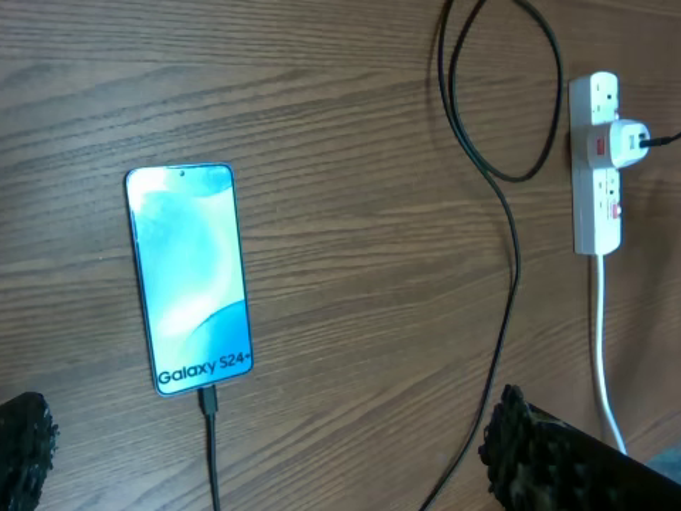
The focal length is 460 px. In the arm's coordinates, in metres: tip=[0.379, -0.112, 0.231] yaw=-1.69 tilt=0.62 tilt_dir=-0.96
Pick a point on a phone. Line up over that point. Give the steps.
Phone: pixel (180, 196)
Where the gripper would land: (105, 286)
Gap right in the image ≈ 0.048 m
Gap up in the image ≈ 0.060 m
Image right, in the arm's axes = (cos(yaw), sin(yaw)) = (cos(-1.69), sin(-1.69)) = (-0.119, -0.993)
Image up, in the arm's axes = (-sin(yaw), cos(yaw)) = (0.993, -0.119)
Move = gap right · image right + gap up · image up = 0.048 · (-0.119, -0.993) + 0.060 · (0.993, -0.119) = (0.054, -0.055) m
New position = tip + move = (0.379, -0.112) + (0.054, -0.055) = (0.433, -0.167) m
Distance to move = √(0.054² + (-0.055)²) = 0.077 m
Already lined up (within 0.02 m)? 0.077 ≥ 0.02, so no
